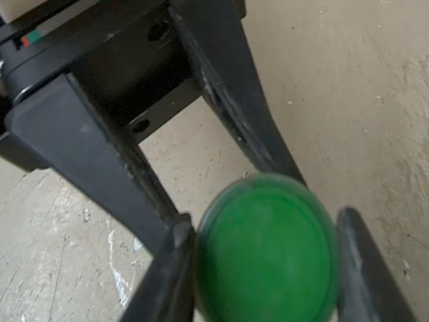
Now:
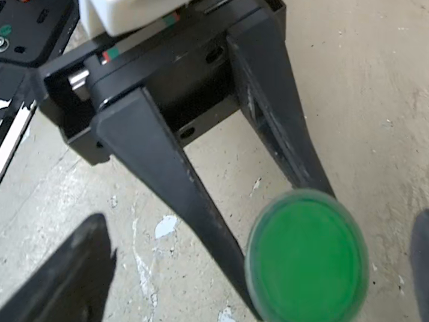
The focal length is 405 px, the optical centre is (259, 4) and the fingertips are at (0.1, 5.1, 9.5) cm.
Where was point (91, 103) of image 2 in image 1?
[10, 98]
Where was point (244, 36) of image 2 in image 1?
[188, 6]
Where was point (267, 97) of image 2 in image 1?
[217, 72]
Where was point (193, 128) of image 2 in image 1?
[147, 120]
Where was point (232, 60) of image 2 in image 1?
[180, 37]
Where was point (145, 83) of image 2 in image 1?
[71, 68]
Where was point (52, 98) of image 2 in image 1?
out of view
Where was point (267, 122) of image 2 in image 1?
[222, 102]
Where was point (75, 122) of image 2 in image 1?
out of view
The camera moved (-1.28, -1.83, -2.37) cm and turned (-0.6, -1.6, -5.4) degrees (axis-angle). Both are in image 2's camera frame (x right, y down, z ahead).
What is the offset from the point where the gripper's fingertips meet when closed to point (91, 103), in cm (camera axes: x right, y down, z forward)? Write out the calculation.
Same point in image 1: (10, 98)
Lens distortion: small
With the camera's turn undone = (10, 98) rotated by (0.6, 1.6, 5.4) degrees = (18, 69)
Shift in x = 18 - 91 = -73 px
Pixels from centre = 18 - 259 = -241 px
Depth = (focal length · move right - pixels from centre · move ahead) / shift = (405 · (-1.28) - (-241) · (-2.37)) / (-73) = (-518.4 - 571.17) / (-73) = -1089.57 / (-73) = 14.9 cm
Right of the camera ≈ -6.2 cm
Down from the camera ≈ 3.4 cm
Offset = (right, down, depth) - fingertips = (-6.2, 3.4, 14.9) - (0.1, 5.1, 9.5) = (-6.3, -1.7, 5.4) cm
Between the fingers? no
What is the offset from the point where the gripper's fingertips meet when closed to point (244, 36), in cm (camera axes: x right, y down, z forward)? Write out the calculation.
Same point in image 1: (188, 6)
Lens distortion: small
With the camera's turn undone = (188, 6) rotated by (0.6, 1.6, 5.4) degrees = (200, -4)
Shift in x = 200 - 244 = -44 px
Pixels from centre = 200 - 259 = -59 px
Depth = (focal length · move right - pixels from centre · move ahead) / shift = (405 · (-1.28) - (-59) · (-2.37)) / (-44) = (-518.4 - 139.83) / (-44) = -658.23 / (-44) = 15.0 cm
Right of the camera = (x - centre x) · depth / focal length = (244 - 259) · 15.0 / 405 = -0.6 cm
Down from the camera = (y - centre y) · depth / focal length = (36 - 4) · 15.0 / 405 = 1.2 cm
Offset = (right, down, depth) - fingertips = (-0.6, 1.2, 15.0) - (0.1, 5.1, 9.5) = (-0.7, -3.9, 5.5) cm
Between the fingers? no
